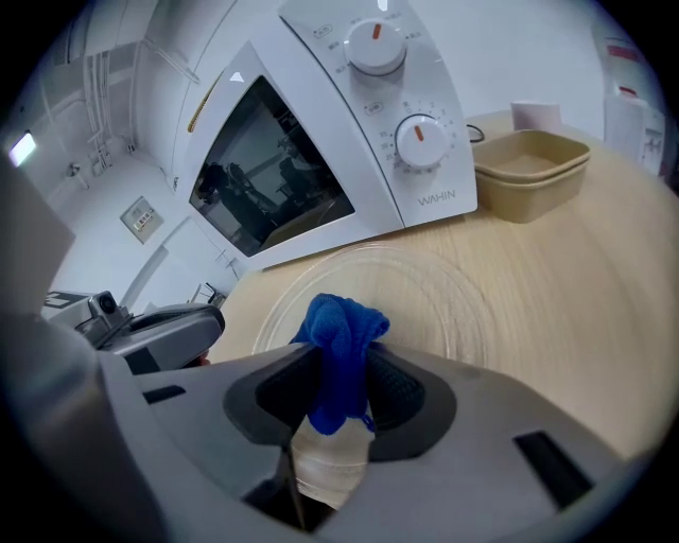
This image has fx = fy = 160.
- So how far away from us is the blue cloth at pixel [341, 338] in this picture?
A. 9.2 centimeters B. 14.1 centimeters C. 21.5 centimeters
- A. 9.2 centimeters
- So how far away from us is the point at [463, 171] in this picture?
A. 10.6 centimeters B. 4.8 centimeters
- A. 10.6 centimeters
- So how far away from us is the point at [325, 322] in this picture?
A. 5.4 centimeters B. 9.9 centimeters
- B. 9.9 centimeters
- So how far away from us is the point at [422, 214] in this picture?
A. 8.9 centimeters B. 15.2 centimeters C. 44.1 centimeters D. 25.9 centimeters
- B. 15.2 centimeters
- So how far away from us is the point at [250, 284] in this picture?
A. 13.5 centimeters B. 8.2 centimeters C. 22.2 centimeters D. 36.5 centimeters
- D. 36.5 centimeters
